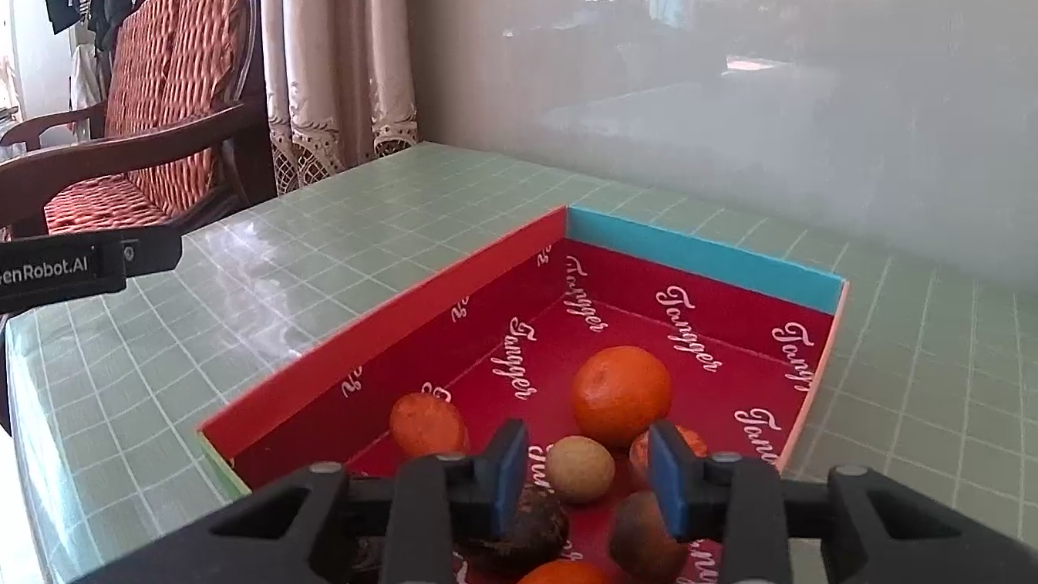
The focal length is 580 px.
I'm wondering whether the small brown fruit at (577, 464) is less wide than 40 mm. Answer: Yes
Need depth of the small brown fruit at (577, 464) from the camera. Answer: Close to 203 mm.
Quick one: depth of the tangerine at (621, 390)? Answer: 222 mm from the camera.
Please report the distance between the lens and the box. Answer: The depth is 302 mm.
